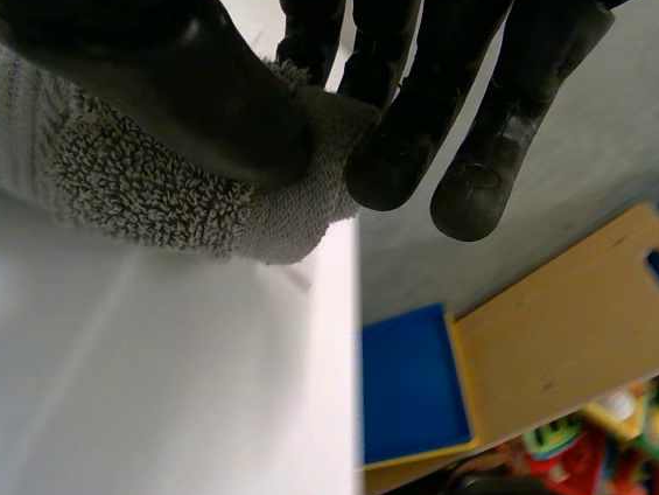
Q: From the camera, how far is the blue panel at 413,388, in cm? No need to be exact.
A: Measured from the camera, the blue panel at 413,388 is 92 centimetres away.
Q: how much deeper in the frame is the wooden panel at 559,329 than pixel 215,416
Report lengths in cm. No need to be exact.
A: The depth offset of the wooden panel at 559,329 relative to pixel 215,416 is 62 centimetres.
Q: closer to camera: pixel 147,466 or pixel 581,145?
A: Of pixel 147,466 and pixel 581,145, the camera is closer to pixel 147,466.
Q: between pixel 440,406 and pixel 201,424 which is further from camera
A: In terms of distance to the camera, between pixel 440,406 and pixel 201,424 the larger belongs to pixel 440,406.
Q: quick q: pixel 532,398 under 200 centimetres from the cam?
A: Yes.
